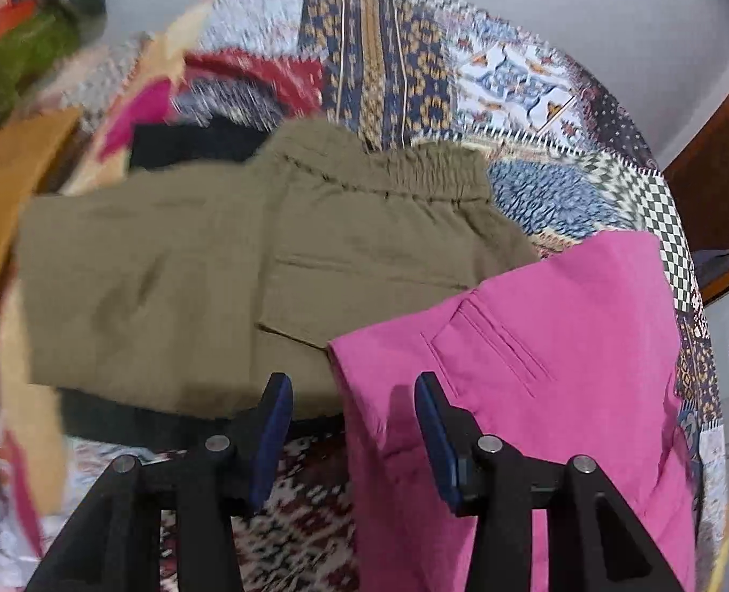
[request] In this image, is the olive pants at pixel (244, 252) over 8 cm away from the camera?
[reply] yes
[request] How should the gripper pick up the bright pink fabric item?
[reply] Pinch a fold gently and lift slowly.
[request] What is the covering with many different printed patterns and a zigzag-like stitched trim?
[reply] It looks like a patchwork quilt or bedspread.
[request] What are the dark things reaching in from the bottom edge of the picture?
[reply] They are the black fingers of a gripper.
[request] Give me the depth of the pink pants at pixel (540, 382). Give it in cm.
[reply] 13.2
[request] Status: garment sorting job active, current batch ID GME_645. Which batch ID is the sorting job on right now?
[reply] The current batch ID is GME_645.
